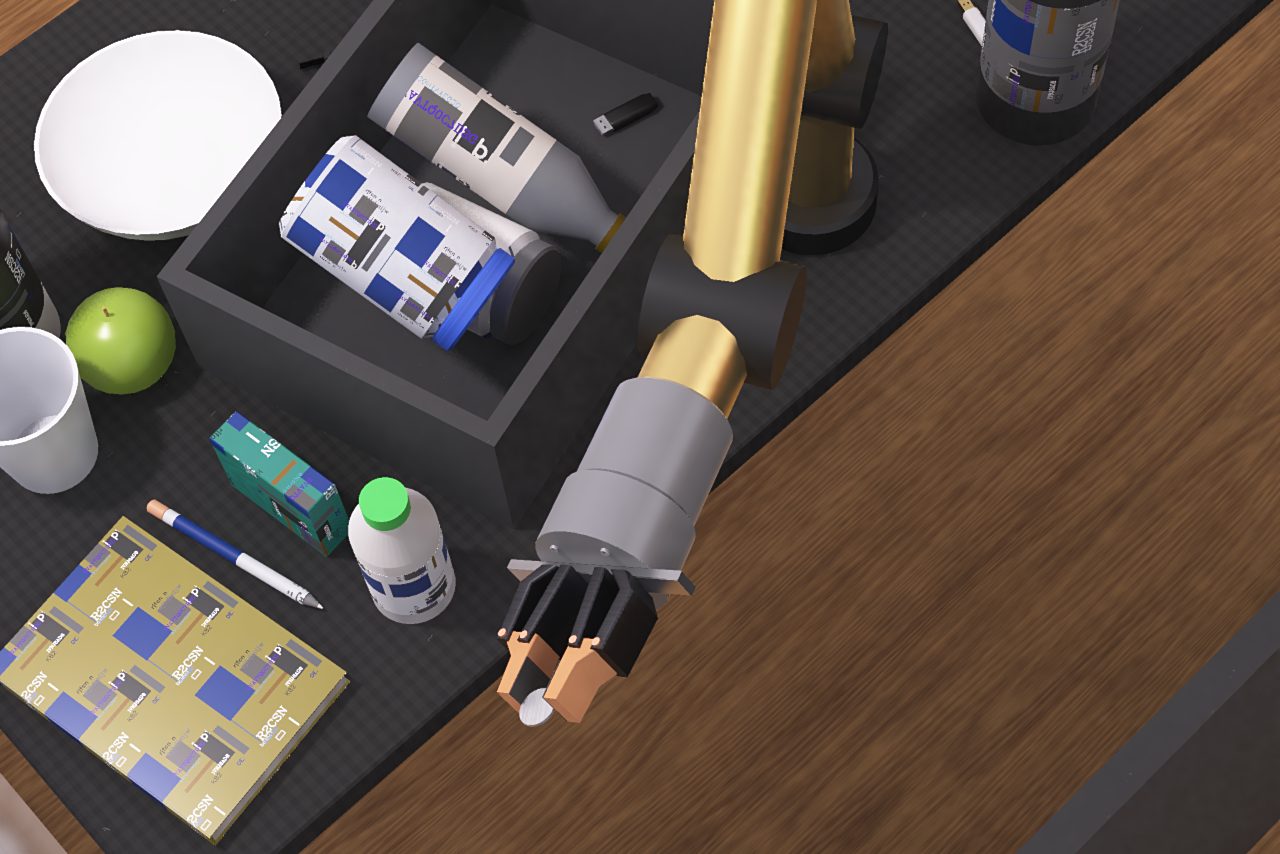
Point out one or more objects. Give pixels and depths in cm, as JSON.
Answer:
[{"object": "cup", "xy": [34, 404], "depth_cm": 148.6}, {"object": "bowl", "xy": [153, 132], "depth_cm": 160.8}]

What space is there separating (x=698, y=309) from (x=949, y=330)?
1.179 metres

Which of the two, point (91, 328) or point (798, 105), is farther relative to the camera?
point (91, 328)

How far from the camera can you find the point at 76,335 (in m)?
1.463

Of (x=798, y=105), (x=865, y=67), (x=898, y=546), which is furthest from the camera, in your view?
(x=898, y=546)

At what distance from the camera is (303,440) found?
4.874ft

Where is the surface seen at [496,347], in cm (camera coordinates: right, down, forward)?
(-10.0, -5.5, 150.9)

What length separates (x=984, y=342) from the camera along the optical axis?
7.566 feet

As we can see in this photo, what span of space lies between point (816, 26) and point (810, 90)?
4.49 inches

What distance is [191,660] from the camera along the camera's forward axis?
4.576 feet

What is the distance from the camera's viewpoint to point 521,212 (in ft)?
4.827

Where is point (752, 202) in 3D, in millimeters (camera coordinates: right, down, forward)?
(60, -121, 1166)

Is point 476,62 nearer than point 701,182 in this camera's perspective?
No

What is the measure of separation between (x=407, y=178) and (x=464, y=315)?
0.317 feet

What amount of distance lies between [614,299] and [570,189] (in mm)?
93

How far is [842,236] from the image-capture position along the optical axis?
151.7 cm

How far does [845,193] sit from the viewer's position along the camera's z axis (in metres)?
1.516

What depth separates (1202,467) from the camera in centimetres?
222.4
